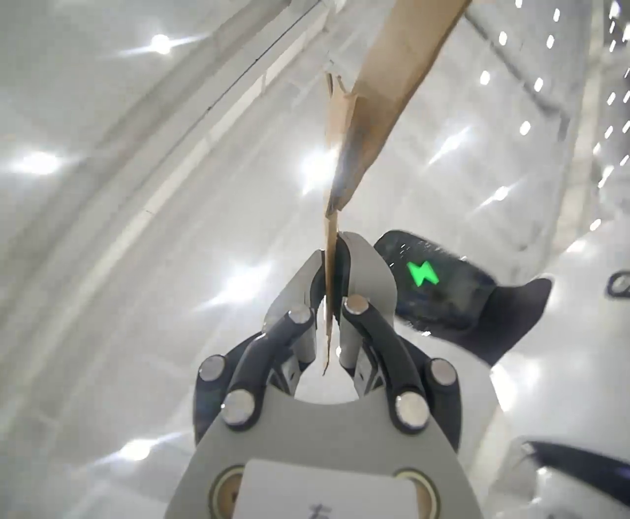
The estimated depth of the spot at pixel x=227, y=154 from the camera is 12.0ft.
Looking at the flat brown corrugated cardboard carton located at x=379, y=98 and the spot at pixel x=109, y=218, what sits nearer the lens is the flat brown corrugated cardboard carton located at x=379, y=98.
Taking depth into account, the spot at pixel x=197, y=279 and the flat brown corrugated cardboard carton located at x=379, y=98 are 13.4ft apart.
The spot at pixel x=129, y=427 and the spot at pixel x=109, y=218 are 10.6ft apart.
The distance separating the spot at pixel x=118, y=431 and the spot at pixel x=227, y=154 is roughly 15.4ft.
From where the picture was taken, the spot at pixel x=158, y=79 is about 10.2ft away.
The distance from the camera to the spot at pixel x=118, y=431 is 11.0ft.
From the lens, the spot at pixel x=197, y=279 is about 11.9ft away.
